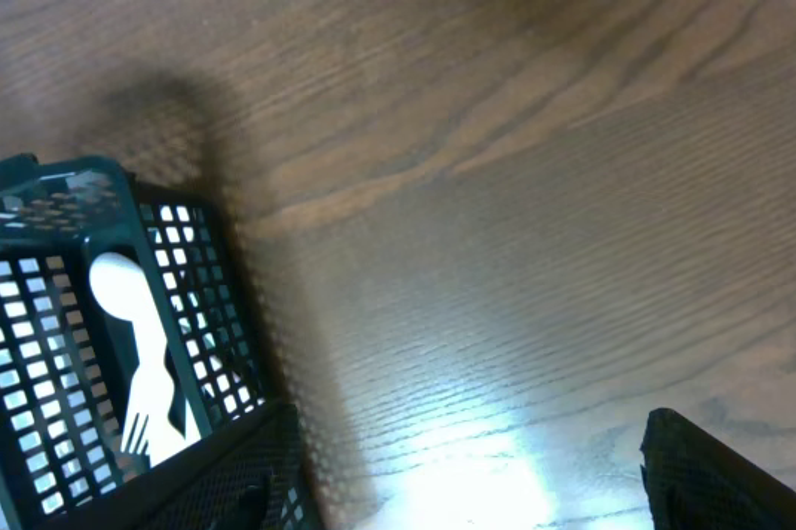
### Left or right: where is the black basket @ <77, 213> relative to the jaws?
left

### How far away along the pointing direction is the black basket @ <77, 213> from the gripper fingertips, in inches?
approx. 7.6 inches

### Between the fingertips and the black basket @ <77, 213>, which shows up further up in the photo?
the black basket @ <77, 213>

